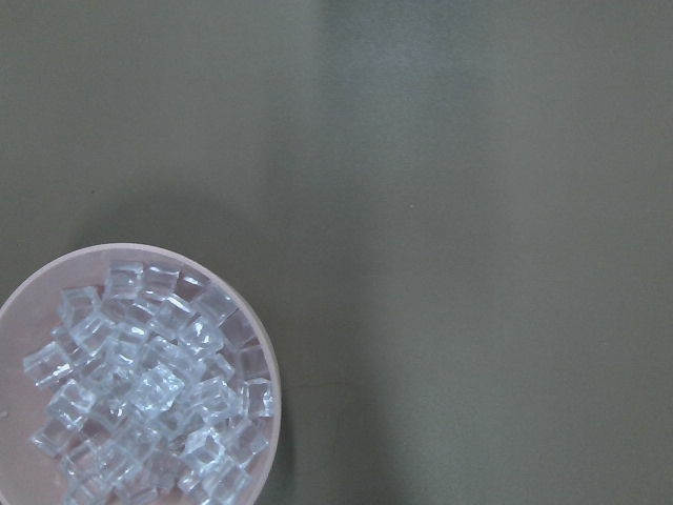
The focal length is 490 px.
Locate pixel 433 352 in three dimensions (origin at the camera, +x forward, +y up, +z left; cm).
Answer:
(36.8, -7.7, -7.3)

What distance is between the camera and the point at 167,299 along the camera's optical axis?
336mm

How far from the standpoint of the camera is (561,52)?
0.36m

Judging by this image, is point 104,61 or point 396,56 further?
point 104,61

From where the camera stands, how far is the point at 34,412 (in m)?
0.34

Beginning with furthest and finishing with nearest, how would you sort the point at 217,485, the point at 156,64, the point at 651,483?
1. the point at 156,64
2. the point at 651,483
3. the point at 217,485

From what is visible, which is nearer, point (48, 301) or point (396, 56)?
point (48, 301)

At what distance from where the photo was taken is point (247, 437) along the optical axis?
0.32m

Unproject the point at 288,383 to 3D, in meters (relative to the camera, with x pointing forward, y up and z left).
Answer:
(0.380, -0.104, 0.038)

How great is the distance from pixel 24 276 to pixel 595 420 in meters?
0.47

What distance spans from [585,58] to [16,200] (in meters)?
0.47

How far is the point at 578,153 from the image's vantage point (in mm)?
360

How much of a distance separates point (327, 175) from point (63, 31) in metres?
0.26

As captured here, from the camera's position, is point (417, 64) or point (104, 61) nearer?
point (417, 64)

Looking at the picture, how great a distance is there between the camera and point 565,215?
0.36 meters

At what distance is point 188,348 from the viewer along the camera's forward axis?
330 millimetres

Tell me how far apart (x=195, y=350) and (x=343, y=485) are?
157 millimetres

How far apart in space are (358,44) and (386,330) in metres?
0.23

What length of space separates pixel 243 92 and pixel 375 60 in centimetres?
10.9

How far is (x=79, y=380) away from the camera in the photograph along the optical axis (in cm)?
34.1

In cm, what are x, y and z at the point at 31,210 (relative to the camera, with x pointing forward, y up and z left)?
(41.1, 3.4, 26.0)

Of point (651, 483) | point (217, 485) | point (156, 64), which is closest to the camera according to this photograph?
point (217, 485)

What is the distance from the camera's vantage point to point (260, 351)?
329 mm
